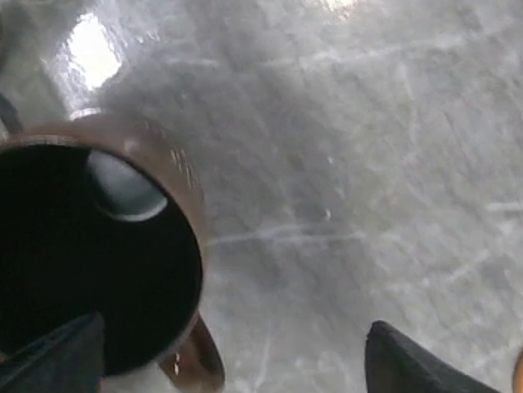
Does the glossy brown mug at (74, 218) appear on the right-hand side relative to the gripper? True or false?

False

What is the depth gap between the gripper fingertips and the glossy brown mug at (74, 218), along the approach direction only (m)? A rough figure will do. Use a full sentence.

Measured along the approach axis, the fingertips are short of the glossy brown mug at (74, 218) by 0.07 metres.

